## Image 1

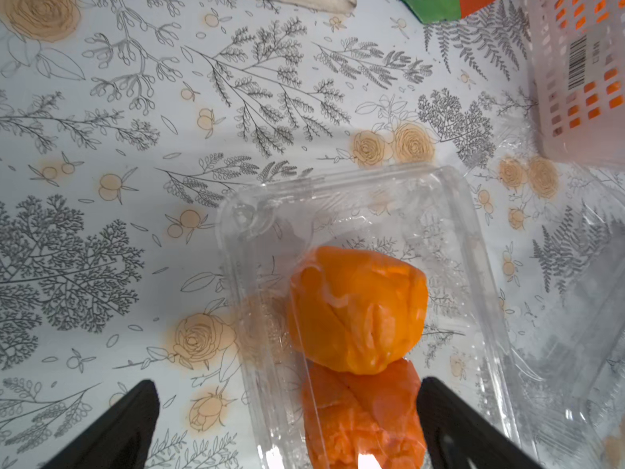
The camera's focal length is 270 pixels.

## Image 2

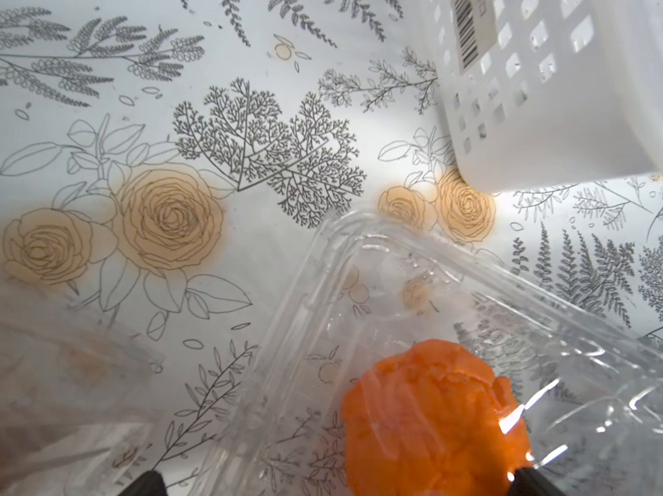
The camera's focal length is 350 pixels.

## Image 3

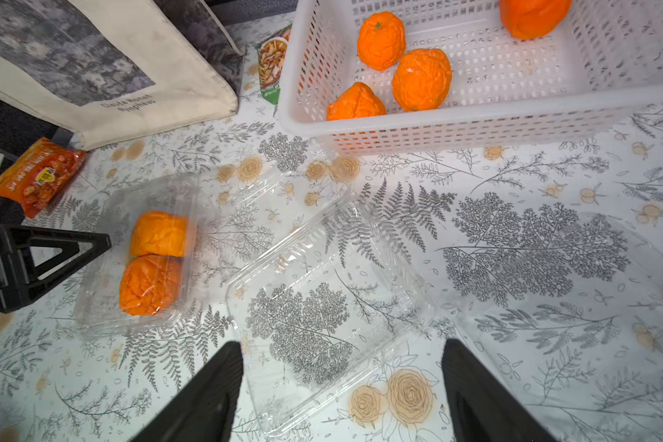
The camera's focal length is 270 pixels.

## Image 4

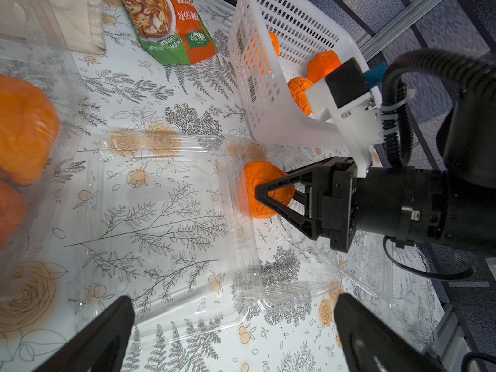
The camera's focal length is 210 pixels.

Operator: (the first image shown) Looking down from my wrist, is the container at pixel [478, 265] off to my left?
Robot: No.
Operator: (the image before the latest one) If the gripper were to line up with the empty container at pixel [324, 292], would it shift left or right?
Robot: Left.
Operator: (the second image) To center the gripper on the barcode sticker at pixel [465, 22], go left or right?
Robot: Right.
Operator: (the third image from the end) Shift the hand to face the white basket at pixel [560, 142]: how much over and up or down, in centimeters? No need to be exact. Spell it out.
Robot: Eight centimetres to the right, seven centimetres up.
